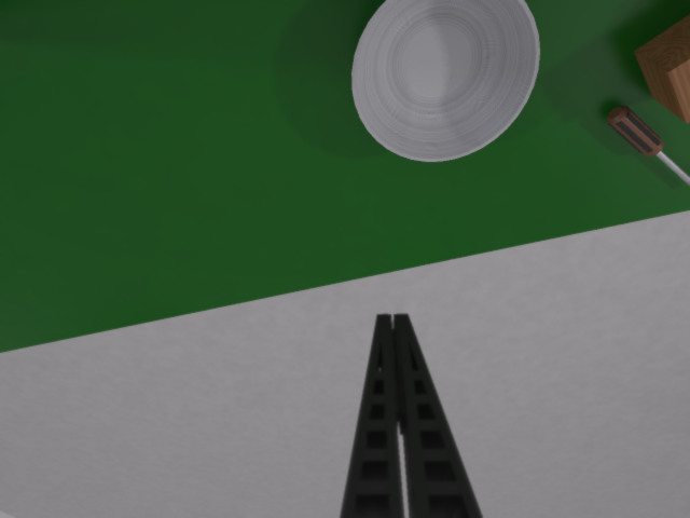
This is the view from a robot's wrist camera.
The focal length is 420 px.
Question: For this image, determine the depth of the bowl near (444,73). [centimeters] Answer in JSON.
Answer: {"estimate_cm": 38.9}

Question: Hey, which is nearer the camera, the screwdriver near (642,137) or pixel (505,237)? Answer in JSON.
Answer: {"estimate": "screwdriver near (642,137)"}

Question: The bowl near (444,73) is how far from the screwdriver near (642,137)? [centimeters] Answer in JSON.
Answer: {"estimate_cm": 20.5}

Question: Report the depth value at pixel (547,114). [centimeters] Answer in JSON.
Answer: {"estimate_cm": 41.6}

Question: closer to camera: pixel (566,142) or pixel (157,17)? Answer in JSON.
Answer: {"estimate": "pixel (157,17)"}

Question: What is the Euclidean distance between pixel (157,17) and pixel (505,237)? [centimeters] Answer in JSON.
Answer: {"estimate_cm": 43.6}

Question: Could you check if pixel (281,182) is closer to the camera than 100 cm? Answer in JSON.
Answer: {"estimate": true}

